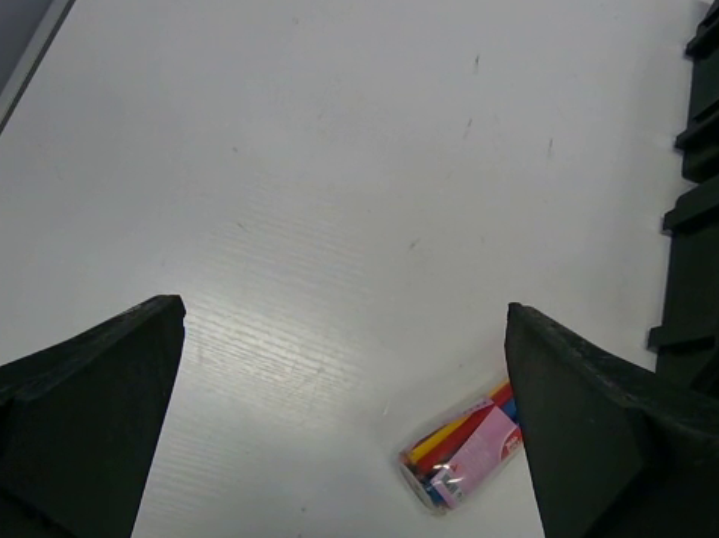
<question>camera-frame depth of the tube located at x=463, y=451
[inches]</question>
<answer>around 13.2 inches</answer>
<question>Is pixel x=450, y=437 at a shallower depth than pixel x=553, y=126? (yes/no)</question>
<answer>yes</answer>
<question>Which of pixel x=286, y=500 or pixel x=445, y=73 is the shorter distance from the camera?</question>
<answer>pixel x=286, y=500</answer>
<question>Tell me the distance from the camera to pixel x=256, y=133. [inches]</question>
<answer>around 16.4 inches</answer>
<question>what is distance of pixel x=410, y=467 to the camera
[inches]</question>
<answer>around 13.3 inches</answer>
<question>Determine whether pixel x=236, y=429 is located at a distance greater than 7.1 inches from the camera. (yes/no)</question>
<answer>yes</answer>
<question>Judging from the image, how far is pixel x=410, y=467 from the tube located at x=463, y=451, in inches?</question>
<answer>around 1.2 inches</answer>
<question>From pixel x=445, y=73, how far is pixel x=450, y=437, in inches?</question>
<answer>around 10.5 inches</answer>
